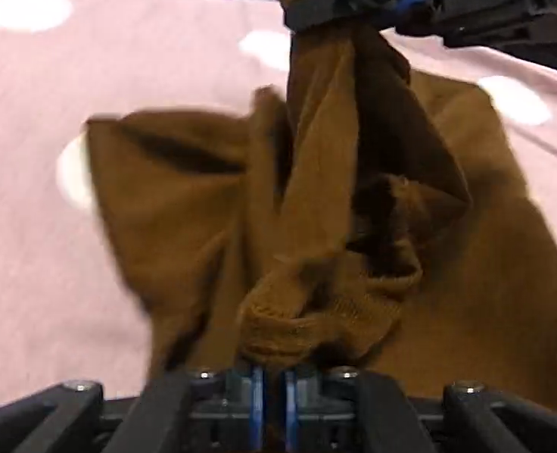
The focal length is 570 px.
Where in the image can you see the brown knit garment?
(503, 207)

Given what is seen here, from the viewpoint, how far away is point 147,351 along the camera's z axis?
0.222m

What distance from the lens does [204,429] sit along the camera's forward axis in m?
0.098

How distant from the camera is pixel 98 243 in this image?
263 mm

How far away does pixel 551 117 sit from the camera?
1.443 feet

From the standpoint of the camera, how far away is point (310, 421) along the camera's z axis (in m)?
0.098
